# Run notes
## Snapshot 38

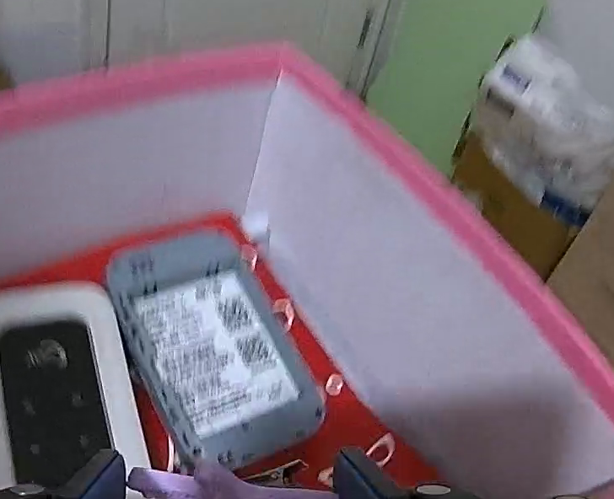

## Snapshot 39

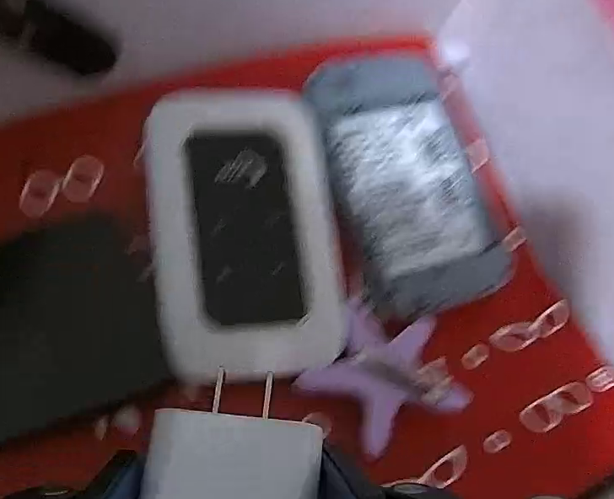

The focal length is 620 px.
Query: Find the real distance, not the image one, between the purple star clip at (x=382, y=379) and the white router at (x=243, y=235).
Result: 68 millimeters
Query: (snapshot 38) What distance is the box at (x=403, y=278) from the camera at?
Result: The box at (x=403, y=278) sits about 233 millimeters away.
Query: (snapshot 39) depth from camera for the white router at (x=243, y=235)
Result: It's about 215 millimeters away.
